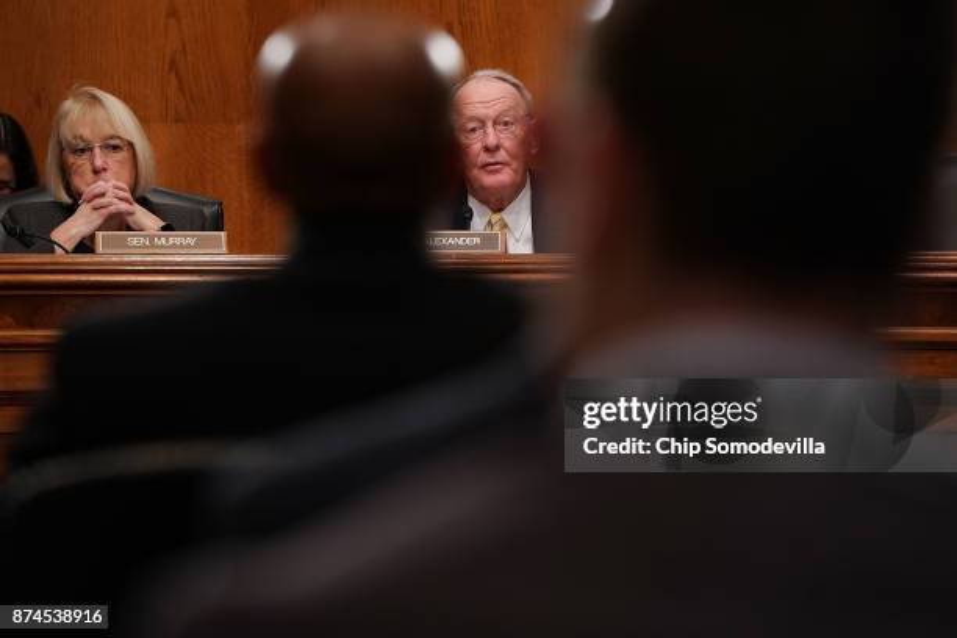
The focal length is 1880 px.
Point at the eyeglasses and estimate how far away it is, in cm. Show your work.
Position in the image: (482, 129)
Opposite edges: (457, 133), (527, 118)
Apparent size = sqrt((527 - 457)**2 + (133 - 118)**2) = 72 px
Physical size ~ 15.0 cm
Depth = focal length * physical size / apparent size = 1880 * 15.0 / 72 = 391.7 cm
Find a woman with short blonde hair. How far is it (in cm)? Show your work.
Position in the image: (107, 118)
Opposite edges: (50, 130), (152, 146)
Apparent size = sqrt((152 - 50)**2 + (146 - 130)**2) = 103 px
Physical size ~ 24.3 cm
Depth = focal length * physical size / apparent size = 1880 * 24.3 / 103 = 443.5 cm
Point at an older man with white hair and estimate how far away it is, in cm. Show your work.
Position in the image: (498, 158)
Opposite edges: (485, 69), (510, 252)
Apparent size = sqrt((510 - 485)**2 + (252 - 69)**2) = 185 px
Physical size ~ 36.8 cm
Depth = focal length * physical size / apparent size = 1880 * 36.8 / 185 = 374.0 cm
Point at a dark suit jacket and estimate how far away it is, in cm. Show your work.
Position in the image: (265, 349)
Opposite edges: (30, 419), (504, 293)
Apparent size = sqrt((504 - 30)**2 + (419 - 293)**2) = 490 px
Physical size ~ 60.0 cm
Depth = focal length * physical size / apparent size = 1880 * 60.0 / 490 = 230.2 cm
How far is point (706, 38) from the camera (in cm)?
168.9
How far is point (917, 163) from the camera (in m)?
1.692
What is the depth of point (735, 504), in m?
1.679
